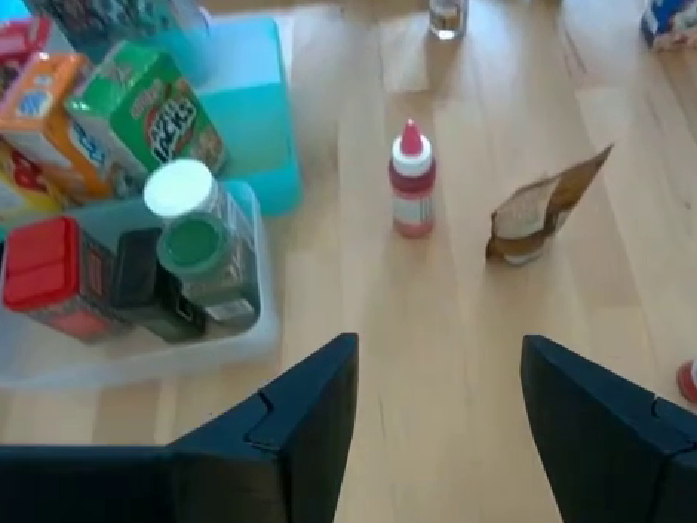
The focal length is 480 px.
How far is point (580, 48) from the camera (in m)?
0.496
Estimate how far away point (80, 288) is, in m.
0.322
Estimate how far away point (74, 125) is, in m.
0.337
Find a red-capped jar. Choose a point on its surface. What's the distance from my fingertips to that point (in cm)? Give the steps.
Where the fingertips would meet: pixel (438, 355), depth ≈ 11.0 cm
Red-capped jar: pixel (58, 264), depth ≈ 31.9 cm
Forward = object depth - fingertip depth = 31.9 - 11.0 = 20.9 cm
Right of the fingertips ≈ -23.6 cm
Down from the fingertips ≈ -2.4 cm
Distance = sqrt(forward^2 + right^2 + down^2) = sqrt(20.9^2 + (-23.6)^2 + (-2.4)^2) = 31.6 cm
